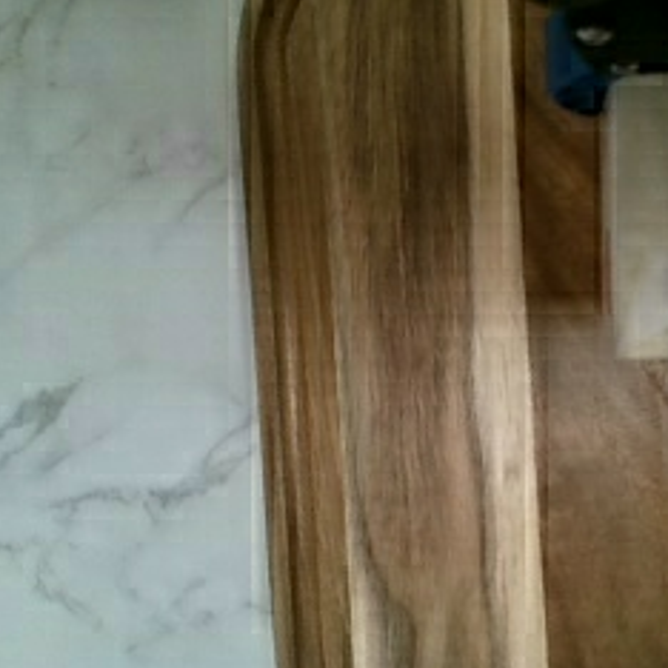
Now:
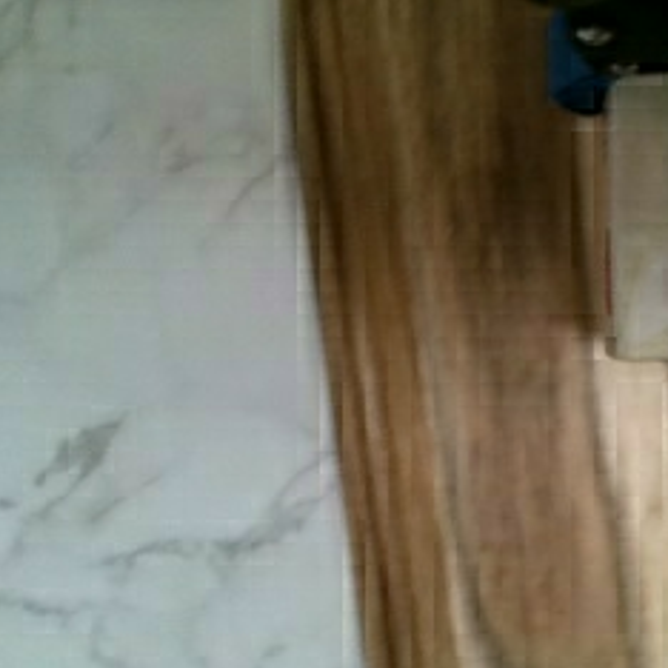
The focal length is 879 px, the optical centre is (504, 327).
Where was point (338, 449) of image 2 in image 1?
[261, 415]
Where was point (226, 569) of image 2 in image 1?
[159, 514]
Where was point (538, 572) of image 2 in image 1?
[418, 518]
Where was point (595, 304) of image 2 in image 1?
[475, 307]
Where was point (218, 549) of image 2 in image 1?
[153, 497]
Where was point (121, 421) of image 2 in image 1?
[76, 385]
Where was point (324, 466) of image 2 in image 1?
[247, 431]
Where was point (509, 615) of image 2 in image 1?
[393, 552]
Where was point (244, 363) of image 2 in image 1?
[185, 341]
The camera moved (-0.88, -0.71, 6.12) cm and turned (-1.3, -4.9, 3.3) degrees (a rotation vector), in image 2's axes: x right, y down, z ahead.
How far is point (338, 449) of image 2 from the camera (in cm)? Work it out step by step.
Same point in image 1: (261, 415)
Lens distortion: small
With the camera's turn undone = (261, 415) rotated by (1.3, 4.9, -3.3) degrees = (345, 405)
Disparity in y = 405 - 449 = -44 px
Pixels from centre = 405 - 327 = 78 px
Depth = (focal length · move down - pixels from centre · move ahead) / disparity = (879 · (-0.71) - 78 · 6.12) / (-44) = (-624.09 - 477.36) / (-44) = -1101.45 / (-44) = 25.0 cm
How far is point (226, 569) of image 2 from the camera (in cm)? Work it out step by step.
Same point in image 1: (159, 514)
Lens distortion: small
With the camera's turn undone = (159, 514) rotated by (1.3, 4.9, -3.3) degrees = (255, 505)
Disparity in y = 505 - 569 = -64 px
Pixels from centre = 505 - 327 = 178 px
Depth = (focal length · move down - pixels from centre · move ahead) / disparity = (879 · (-0.71) - 178 · 6.12) / (-64) = (-624.09 - 1089.36) / (-64) = -1713.45 / (-64) = 26.8 cm
